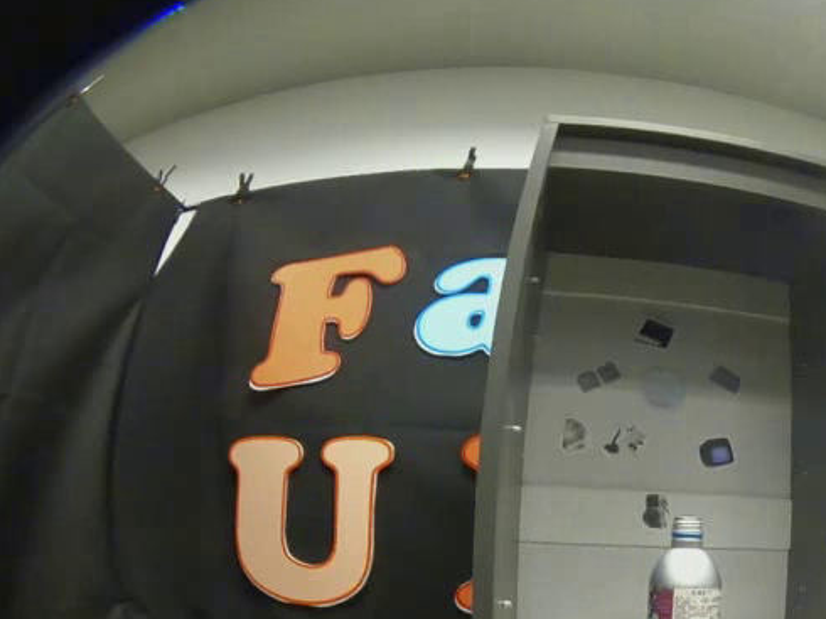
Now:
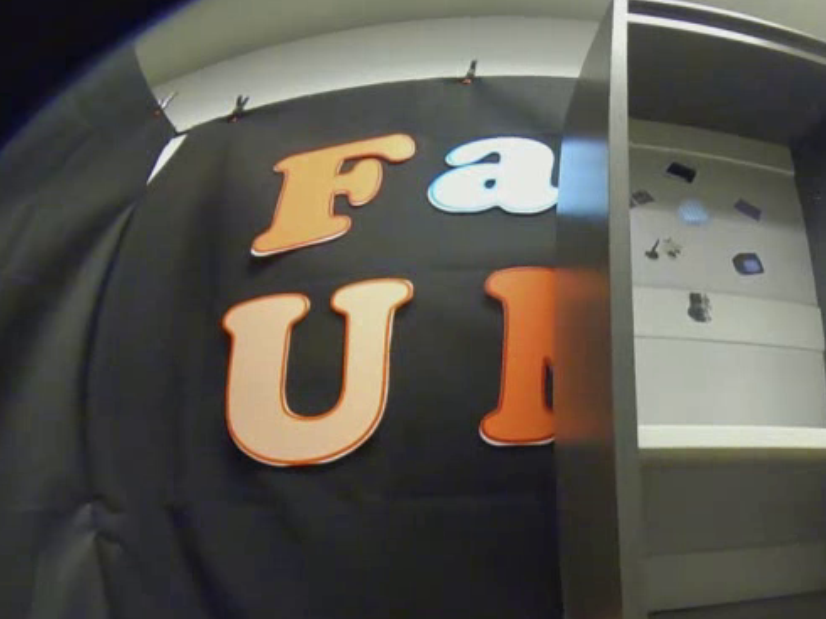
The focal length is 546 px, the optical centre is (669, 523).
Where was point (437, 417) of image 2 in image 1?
[418, 577]
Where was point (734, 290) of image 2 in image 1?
[695, 487]
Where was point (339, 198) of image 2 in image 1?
[330, 327]
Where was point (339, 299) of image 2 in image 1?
[328, 452]
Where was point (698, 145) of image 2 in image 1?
[680, 293]
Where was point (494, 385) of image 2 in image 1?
[466, 555]
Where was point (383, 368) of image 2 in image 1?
[368, 528]
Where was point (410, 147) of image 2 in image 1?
[401, 265]
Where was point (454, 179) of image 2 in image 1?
[441, 312]
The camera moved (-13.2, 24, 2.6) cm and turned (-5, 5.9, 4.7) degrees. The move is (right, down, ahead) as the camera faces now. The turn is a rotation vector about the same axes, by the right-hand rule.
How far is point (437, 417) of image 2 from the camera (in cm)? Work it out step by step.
In image 1: (418, 577)
Lens distortion: too large to triangulate
Estimated depth ≈ 71.8 cm
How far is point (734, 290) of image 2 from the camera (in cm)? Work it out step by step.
In image 1: (695, 487)
Lens distortion: too large to triangulate
Estimated depth ≈ 67.6 cm
